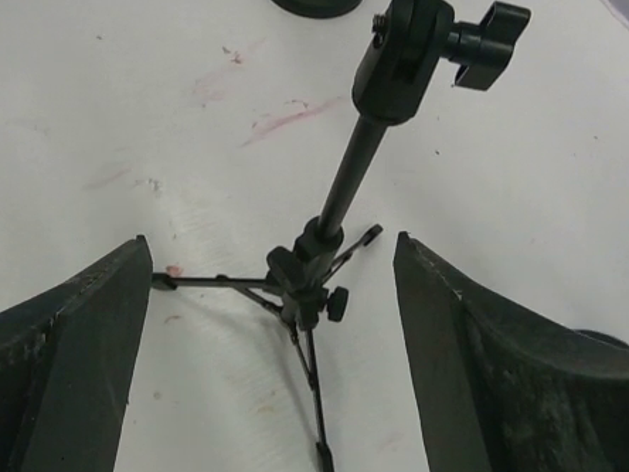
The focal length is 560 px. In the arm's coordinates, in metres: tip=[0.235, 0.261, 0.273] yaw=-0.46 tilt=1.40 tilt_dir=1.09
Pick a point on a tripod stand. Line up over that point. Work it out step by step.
Tripod stand: at (420, 33)
Going straight down, the gripper lands at: (233, 404)
Offset right in the picture ≈ 0.033 m
Offset up in the picture ≈ 0.044 m
Picture right, in the arm's axes = (cos(yaw), sin(yaw)) = (cos(-0.46), sin(-0.46)) = (0.896, -0.444)
Picture up, in the arm's axes = (-sin(yaw), cos(yaw)) = (0.444, 0.896)
Move = offset right × picture right + offset up × picture up = 0.033 × (0.896, -0.444) + 0.044 × (0.444, 0.896) = (0.049, 0.025) m
Goal = tip + move = (0.235, 0.261) + (0.049, 0.025) = (0.284, 0.286) m
Length of the move = √(0.049² + 0.025²) = 0.055 m
Lined up already (within 0.02 m)? 0.055 ≥ 0.02, so no
